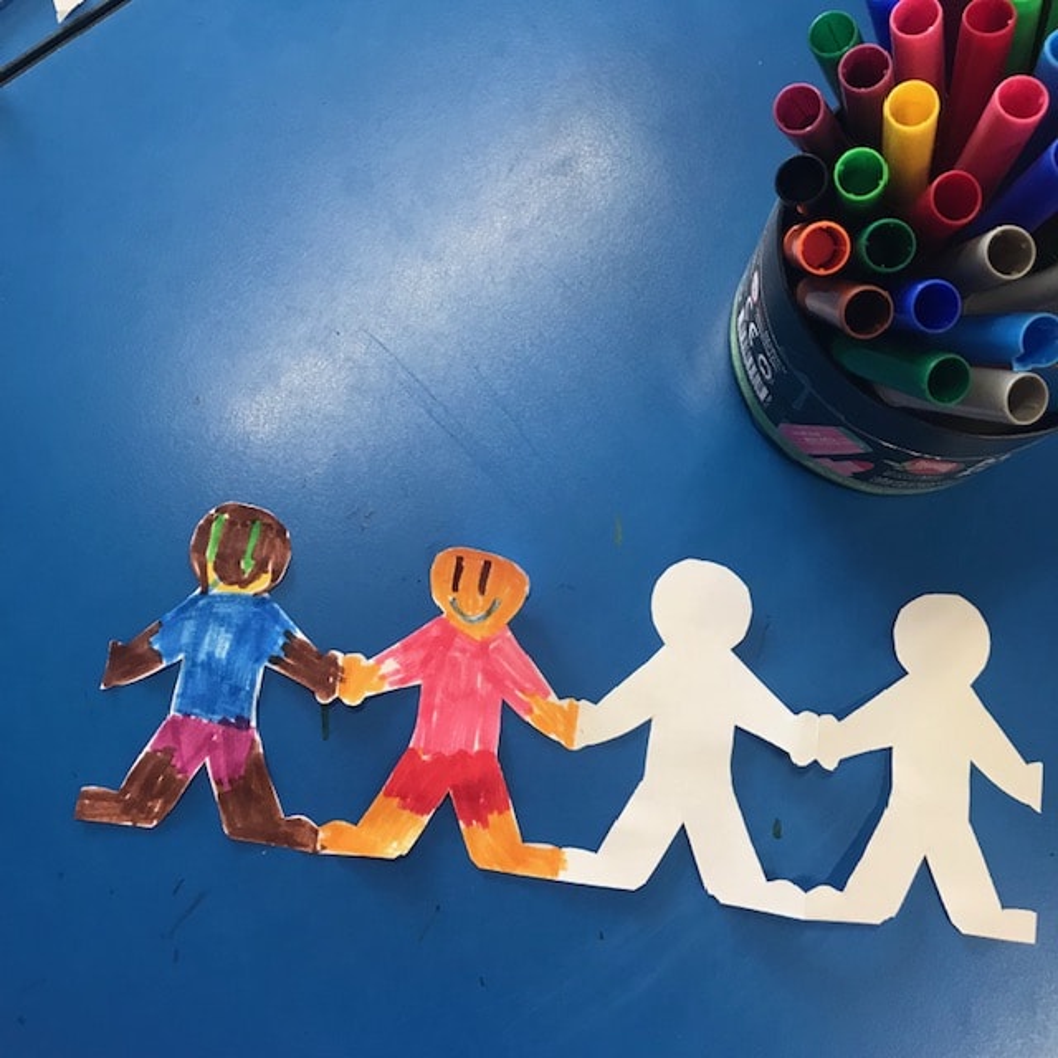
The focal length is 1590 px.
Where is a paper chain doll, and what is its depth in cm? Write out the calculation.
Location: (652, 696)
Opposite edges: (103, 676), (1042, 789)
Size in the image = √((1042 - 103)² + (789 - 676)²) = 946 px
Actual size ≈ 25.8 cm
Distance from the camera = focal length · actual size / size in the image = 1590 · 25.8 / 946 = 43.4 cm
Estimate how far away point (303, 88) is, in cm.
46.8
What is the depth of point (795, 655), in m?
0.438
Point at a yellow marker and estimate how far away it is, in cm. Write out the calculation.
Location: (910, 136)
Opposite edges: (905, 202), (913, 81)
Size in the image = √((913 - 905)² + (202 - 81)²) = 121 px
Actual size ≈ 2.6 cm
Distance from the camera = focal length · actual size / size in the image = 1590 · 2.6 / 121 = 34.2 cm
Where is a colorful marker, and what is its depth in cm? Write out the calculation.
Location: (987, 397)
Opposite edges: (883, 399), (1048, 397)
Size in the image = √((1048 - 883)² + (399 - 397)²) = 165 px
Actual size ≈ 3.6 cm
Distance from the camera = focal length · actual size / size in the image = 1590 · 3.6 / 165 = 34.7 cm
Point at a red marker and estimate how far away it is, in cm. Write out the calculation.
Location: (1004, 131)
Opposite edges: (977, 182), (1032, 78)
Size in the image = √((1032 - 977)² + (182 - 78)²) = 118 px
Actual size ≈ 2.5 cm
Distance from the camera = focal length · actual size / size in the image = 1590 · 2.5 / 118 = 33.7 cm
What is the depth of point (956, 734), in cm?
43.6
